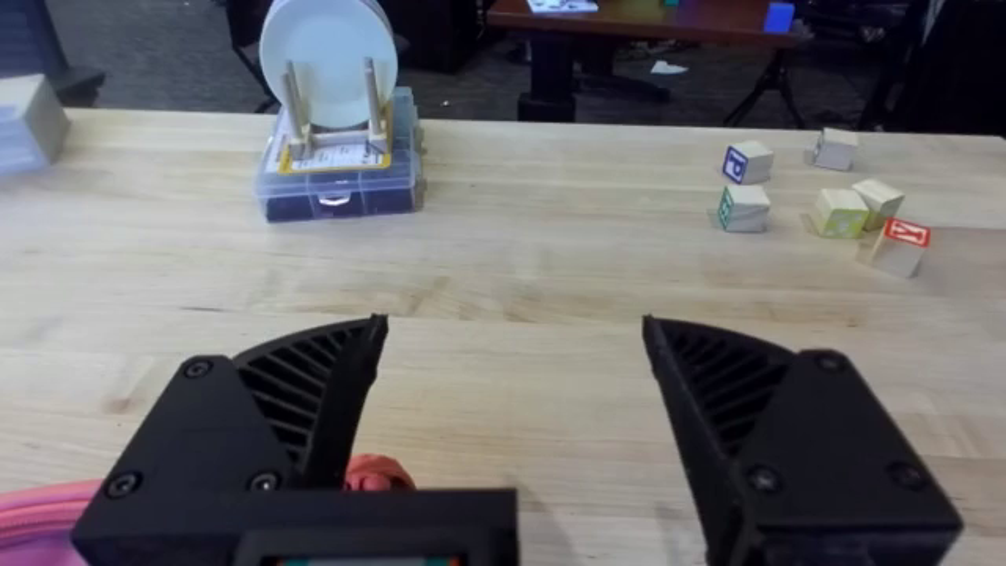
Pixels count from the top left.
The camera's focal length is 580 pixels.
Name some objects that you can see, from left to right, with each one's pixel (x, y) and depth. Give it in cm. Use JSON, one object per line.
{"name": "white box", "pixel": [33, 123], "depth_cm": 55.4}
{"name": "white plate", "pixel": [327, 43], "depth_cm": 48.8}
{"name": "clear plastic organizer box", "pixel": [395, 189], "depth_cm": 48.6}
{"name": "wooden letter block", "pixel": [742, 208], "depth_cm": 46.8}
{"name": "wooden letter block", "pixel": [745, 162], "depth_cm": 52.6}
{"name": "wooden letter block", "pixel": [833, 148], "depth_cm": 55.5}
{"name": "wooden letter block", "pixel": [837, 213], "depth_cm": 46.2}
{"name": "wooden letter block", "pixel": [882, 200], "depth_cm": 46.8}
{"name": "wooden letter block", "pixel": [899, 249], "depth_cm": 43.1}

